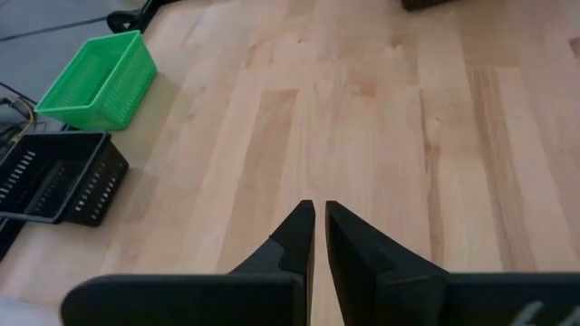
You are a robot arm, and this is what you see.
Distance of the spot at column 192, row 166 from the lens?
35.1 cm or so.
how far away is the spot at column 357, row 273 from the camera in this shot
6.9 cm.
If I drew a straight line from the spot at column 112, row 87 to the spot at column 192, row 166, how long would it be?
I'd say 16.7 cm.
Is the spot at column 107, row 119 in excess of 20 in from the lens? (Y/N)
N
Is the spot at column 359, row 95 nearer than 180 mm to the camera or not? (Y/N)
N
